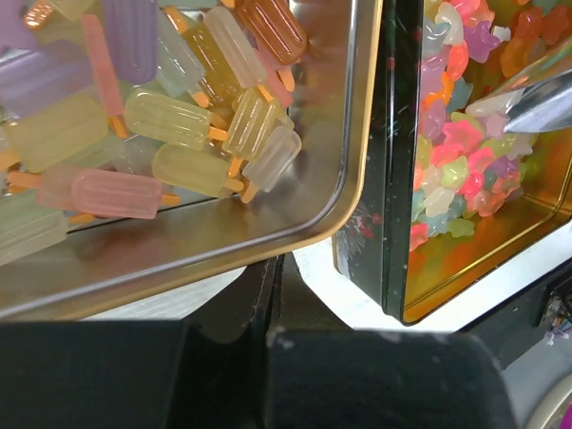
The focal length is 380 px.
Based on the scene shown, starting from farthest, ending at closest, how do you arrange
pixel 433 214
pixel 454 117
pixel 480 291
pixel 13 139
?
pixel 480 291, pixel 433 214, pixel 454 117, pixel 13 139

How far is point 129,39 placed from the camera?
108 millimetres

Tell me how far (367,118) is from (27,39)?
3.86 inches

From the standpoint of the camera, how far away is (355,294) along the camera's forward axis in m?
0.251

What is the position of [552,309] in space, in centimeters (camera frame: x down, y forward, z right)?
(12.6, 48.2, 35.1)

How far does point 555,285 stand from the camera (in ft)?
1.491

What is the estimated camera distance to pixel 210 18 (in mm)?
116

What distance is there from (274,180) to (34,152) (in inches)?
3.21

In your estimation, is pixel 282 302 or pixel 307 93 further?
pixel 307 93

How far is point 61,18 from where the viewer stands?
10.0 cm

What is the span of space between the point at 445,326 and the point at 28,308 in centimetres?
34.0

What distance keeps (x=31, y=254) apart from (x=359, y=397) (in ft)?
0.404

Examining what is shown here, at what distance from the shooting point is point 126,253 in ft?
0.388

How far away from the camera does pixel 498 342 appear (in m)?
0.440

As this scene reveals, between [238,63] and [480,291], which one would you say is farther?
[480,291]

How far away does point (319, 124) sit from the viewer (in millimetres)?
139

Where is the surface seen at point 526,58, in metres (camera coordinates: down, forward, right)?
(-0.090, 0.212, 0.139)

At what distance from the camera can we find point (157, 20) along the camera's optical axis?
0.109 meters

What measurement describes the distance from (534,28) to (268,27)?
6.74 inches

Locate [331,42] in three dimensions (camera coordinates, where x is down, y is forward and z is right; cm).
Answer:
(-5.8, 12.5, 1.5)

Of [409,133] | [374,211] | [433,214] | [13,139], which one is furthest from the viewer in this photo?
[433,214]

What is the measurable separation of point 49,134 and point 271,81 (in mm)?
73

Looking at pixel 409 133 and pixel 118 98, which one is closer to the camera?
pixel 118 98
